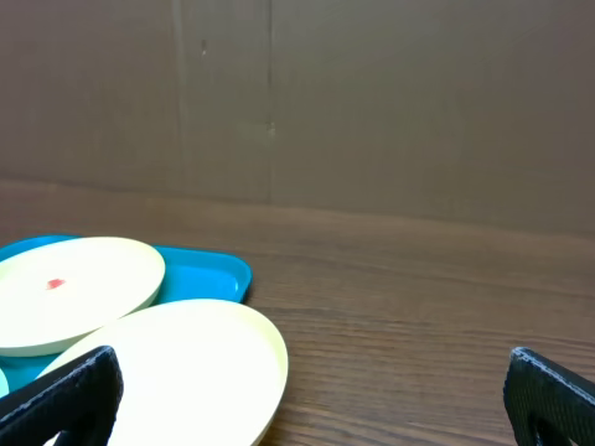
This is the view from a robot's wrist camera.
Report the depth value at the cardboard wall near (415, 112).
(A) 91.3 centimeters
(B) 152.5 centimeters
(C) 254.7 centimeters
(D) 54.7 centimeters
D
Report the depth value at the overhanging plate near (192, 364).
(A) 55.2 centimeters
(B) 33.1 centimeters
B
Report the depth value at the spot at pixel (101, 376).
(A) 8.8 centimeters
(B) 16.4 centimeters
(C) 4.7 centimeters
A
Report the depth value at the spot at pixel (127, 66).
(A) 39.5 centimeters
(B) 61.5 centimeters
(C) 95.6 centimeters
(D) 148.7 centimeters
B
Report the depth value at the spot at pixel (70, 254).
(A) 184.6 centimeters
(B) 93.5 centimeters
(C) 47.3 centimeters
C
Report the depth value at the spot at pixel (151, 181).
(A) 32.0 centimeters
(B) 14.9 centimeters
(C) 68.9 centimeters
C
